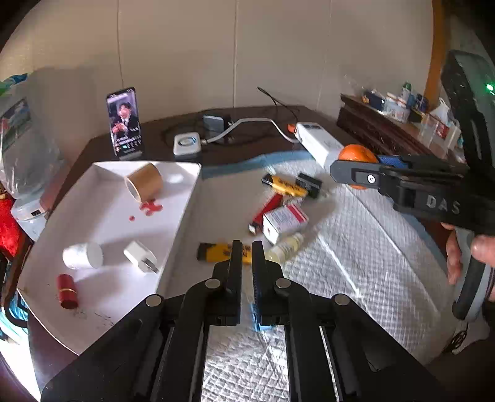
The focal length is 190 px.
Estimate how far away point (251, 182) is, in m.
0.328
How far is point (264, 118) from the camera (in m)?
0.559
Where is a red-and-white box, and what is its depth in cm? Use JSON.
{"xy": [285, 218], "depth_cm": 23.2}
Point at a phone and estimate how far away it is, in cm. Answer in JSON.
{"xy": [123, 122], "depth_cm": 34.3}
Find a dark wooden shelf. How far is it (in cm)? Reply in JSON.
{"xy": [386, 130], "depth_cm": 57.1}
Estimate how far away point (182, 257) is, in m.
0.222
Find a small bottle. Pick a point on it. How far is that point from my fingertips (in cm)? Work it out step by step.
Where the fingertips would meet: at (245, 251), depth ≈ 13.1 cm
Small bottle: at (286, 244), depth ≈ 22.1 cm
Forward = object depth − fingertip depth = 22.1 − 13.1 = 9.0 cm
Right of the fingertips ≈ 4.9 cm
Down from the fingertips ≈ 1.5 cm
Distance = √(forward² + right² + down²) = √(9.0² + 4.9² + 1.5²) = 10.4 cm
